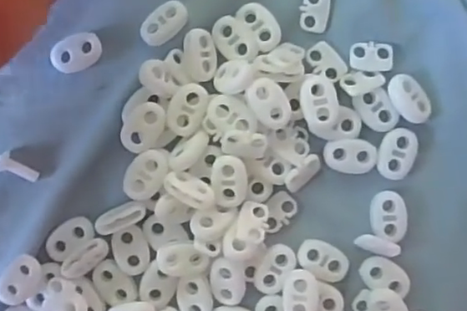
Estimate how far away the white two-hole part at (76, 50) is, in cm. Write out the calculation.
Edges: (50, 53), (102, 53)
True size ≈ 2.3 cm
Size in pixels = 102 - 50 = 52 px
Focal length ≈ 580 px
Distance = focal length * true size / size in pixels = 580 * 2.3 / 52 = 25.7 cm
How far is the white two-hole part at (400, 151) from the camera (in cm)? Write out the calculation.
Edges: (398, 128), (398, 180)
True size ≈ 2.2 cm
Size in pixels = 180 - 128 = 52 px
Distance = focal length * true size / size in pixels = 580 * 2.2 / 52 = 24.5 cm
